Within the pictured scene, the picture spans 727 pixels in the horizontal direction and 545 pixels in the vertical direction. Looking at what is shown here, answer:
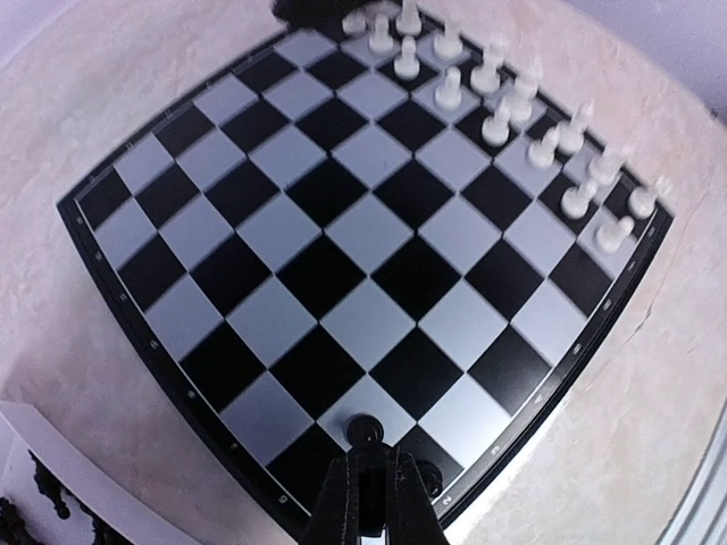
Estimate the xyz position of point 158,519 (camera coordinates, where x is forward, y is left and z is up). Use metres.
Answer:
(0.159, 0.105, -0.125)

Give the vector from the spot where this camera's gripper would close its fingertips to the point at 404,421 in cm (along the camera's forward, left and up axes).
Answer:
(7.4, -1.6, -1.4)

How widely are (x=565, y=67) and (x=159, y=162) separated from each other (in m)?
0.30

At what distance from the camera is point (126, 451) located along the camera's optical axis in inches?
6.81

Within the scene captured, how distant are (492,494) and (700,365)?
164 mm

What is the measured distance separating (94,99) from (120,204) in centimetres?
13.0

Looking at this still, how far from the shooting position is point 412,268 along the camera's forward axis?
0.621 ft

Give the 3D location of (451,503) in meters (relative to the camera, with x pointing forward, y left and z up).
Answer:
(0.157, -0.039, -0.103)

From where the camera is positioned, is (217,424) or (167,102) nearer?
(217,424)

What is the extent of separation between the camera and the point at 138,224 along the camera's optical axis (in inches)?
7.63

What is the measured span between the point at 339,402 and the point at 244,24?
0.28 meters

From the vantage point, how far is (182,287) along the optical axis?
18.4cm

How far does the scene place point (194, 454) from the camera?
175 millimetres

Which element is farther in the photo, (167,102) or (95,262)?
(167,102)

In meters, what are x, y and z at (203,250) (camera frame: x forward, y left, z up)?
(0.190, 0.080, 0.012)

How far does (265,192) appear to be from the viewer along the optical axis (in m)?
0.20

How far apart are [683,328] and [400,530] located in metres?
0.24

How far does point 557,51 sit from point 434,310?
24.8 centimetres

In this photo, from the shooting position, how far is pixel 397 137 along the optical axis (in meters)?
0.21

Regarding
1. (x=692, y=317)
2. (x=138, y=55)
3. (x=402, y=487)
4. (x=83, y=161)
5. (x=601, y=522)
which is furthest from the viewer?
(x=138, y=55)

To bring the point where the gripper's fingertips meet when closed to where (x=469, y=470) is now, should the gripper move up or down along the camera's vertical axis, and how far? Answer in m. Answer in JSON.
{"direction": "down", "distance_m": 0.038}

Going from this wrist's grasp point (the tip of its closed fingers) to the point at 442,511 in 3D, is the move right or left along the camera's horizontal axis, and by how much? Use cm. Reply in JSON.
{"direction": "right", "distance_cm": 3.4}

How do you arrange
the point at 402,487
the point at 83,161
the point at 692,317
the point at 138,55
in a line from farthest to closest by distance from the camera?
1. the point at 138,55
2. the point at 83,161
3. the point at 692,317
4. the point at 402,487

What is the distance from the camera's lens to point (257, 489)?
0.16 metres

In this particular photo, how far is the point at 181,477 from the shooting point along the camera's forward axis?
6.73 inches

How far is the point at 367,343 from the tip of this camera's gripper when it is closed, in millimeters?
86

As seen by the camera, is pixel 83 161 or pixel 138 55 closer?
pixel 83 161
